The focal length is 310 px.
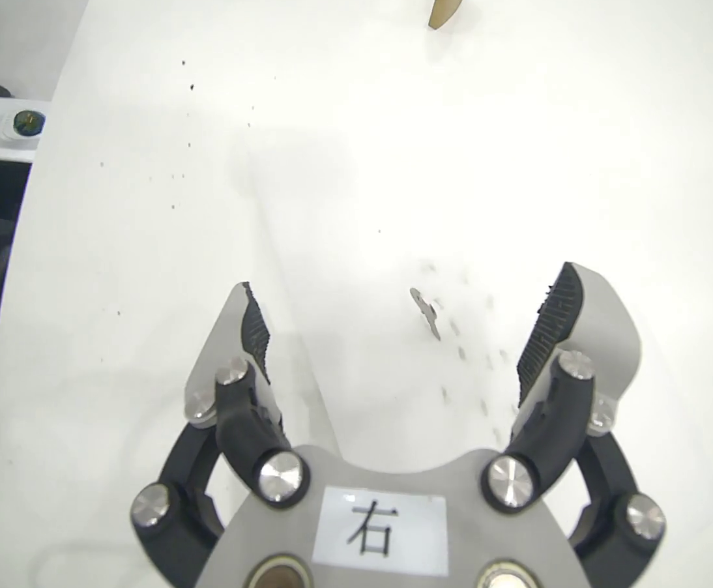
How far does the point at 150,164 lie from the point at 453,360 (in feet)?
0.674

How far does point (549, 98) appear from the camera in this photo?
0.632ft

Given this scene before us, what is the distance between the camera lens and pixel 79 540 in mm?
153

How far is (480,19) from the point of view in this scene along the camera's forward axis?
7.92 inches

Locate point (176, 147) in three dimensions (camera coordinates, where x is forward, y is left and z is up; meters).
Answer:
(0.181, 0.106, 0.087)

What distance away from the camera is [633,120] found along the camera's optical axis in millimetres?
193

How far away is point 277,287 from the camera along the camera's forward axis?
0.553ft

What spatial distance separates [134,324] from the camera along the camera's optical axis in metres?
0.166

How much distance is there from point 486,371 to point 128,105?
10.50 inches

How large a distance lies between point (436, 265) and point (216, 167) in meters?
0.140

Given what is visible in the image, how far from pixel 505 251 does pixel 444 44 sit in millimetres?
157

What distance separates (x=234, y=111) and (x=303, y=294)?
123 mm

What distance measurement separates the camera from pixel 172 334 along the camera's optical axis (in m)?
0.165

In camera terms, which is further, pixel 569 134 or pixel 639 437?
pixel 569 134

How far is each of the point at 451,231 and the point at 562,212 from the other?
75mm

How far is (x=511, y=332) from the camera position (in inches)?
6.58

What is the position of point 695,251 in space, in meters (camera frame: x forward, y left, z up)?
(0.181, -0.234, 0.028)

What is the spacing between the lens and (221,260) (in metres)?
0.171

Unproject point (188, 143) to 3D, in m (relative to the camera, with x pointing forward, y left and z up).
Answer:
(0.181, 0.100, 0.089)

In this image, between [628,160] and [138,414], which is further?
[628,160]

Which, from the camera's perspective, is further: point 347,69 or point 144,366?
point 347,69
